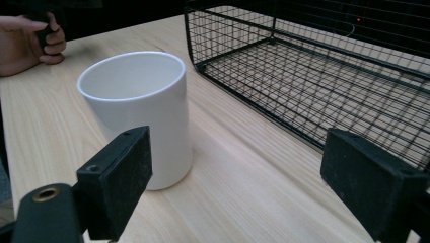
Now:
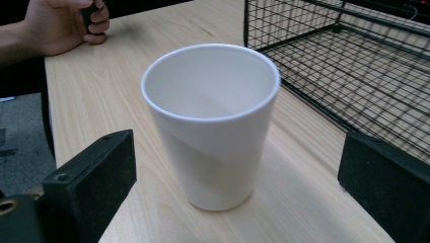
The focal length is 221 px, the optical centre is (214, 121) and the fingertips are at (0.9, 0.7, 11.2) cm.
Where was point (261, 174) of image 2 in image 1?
[198, 159]
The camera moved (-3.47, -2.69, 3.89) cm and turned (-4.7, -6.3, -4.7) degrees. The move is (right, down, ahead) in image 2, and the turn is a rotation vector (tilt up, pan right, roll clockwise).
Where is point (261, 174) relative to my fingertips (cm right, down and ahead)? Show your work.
Match in image 1: (198, 159)
Lens distortion: small
Without the rotation = (198, 159) rotated by (4.7, 6.3, 4.7) degrees = (220, 140)
Parallax in x = 220 - 261 = -41 px
Pixels from centre = 220 - 214 = 6 px
Depth = (focal length * move right - pixels from centre * move ahead) / parallax = (221 * (-3.47) - 6 * 3.89) / (-41) = (-766.87 - 23.34) / (-41) = -790.21 / (-41) = 19.3 cm
Right of the camera = (x - centre x) * depth / focal length = (261 - 214) * 19.3 / 221 = 4.1 cm
Down from the camera = (y - centre y) * depth / focal length = (174 - 121) * 19.3 / 221 = 4.6 cm
Offset = (right, down, depth) - fingertips = (4.1, 4.6, 19.3) - (0.9, 0.7, 11.2) = (3.2, 3.9, 8.1) cm
Between the fingers? no
